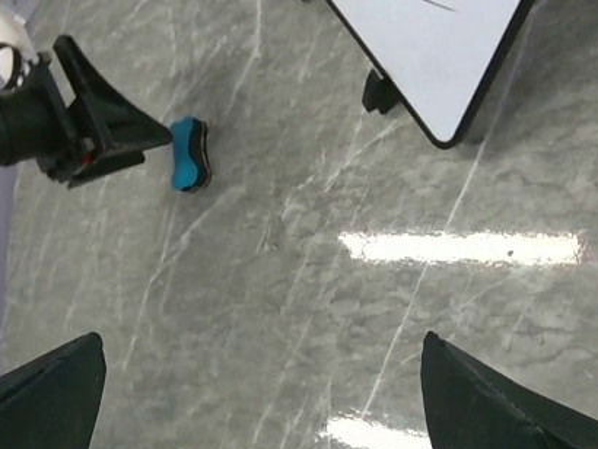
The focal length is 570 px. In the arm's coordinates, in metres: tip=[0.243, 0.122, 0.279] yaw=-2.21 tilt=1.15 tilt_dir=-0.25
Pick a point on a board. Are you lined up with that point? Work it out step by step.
Board: pixel (435, 3)
Where the gripper would land if lowered vertically: (562, 349)
Error right in the picture ≈ -0.039 m
Error up in the picture ≈ 0.208 m
Picture right, in the arm's axes = (cos(yaw), sin(yaw)) = (cos(-2.21), sin(-2.21)) = (-0.597, -0.803)
Picture up, in the arm's axes = (-sin(yaw), cos(yaw)) = (0.803, -0.597)
Move = error right × picture right + error up × picture up = -0.039 × (-0.597, -0.803) + 0.208 × (0.803, -0.597) = (0.190, -0.093) m
Target = tip + move = (0.243, 0.122) + (0.190, -0.093) = (0.433, 0.029) m
Distance to move = √(0.190² + (-0.093)²) = 0.212 m
Lined up (within 0.02 m)? 0.212 ≥ 0.02, so no
